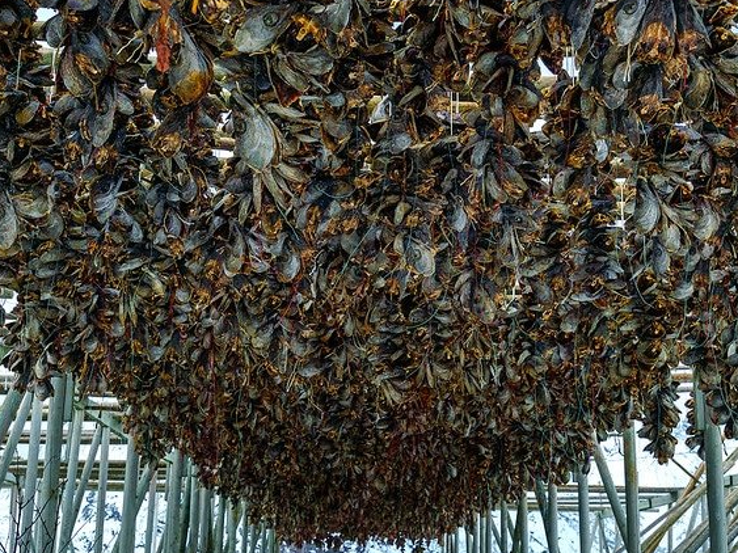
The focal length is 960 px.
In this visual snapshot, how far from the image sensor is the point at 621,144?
3068 mm

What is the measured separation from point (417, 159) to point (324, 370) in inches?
130

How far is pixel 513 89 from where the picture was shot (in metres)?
2.77

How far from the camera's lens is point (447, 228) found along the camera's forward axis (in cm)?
396

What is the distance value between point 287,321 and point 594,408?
348 cm

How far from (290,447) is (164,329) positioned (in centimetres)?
497

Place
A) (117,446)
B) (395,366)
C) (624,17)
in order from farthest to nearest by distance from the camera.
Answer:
(117,446)
(395,366)
(624,17)

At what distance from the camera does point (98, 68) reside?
88.5 inches

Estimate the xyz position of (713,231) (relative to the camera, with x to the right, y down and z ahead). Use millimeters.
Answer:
(1294, -169, 3634)

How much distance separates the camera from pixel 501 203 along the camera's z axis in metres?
3.53

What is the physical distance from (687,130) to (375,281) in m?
1.90

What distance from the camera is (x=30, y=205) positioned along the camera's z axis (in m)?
3.40

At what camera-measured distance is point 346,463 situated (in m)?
11.0

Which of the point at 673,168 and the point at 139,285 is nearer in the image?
the point at 673,168

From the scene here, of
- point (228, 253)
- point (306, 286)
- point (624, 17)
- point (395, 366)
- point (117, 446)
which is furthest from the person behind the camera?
point (117, 446)

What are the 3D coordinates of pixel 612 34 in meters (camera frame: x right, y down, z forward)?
(0.52, -0.52, 2.08)

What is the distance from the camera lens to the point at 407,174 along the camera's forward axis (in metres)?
3.57

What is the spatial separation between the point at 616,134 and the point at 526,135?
1.22ft

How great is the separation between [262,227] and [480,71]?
1297mm

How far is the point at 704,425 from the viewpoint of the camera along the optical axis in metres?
6.06

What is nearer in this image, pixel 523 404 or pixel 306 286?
pixel 306 286

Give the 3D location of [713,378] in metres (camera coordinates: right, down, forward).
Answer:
(1.93, 0.57, 5.39)

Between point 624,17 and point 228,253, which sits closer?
point 624,17
